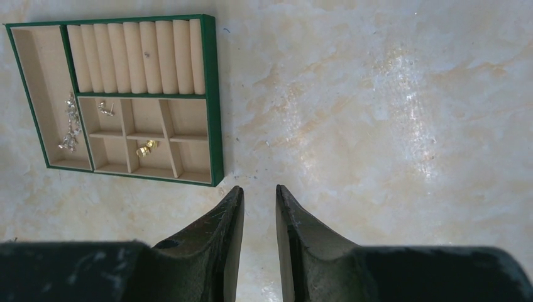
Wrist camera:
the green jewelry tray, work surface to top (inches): 0.9
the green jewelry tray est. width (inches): 6.1
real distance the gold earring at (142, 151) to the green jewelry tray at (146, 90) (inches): 2.8
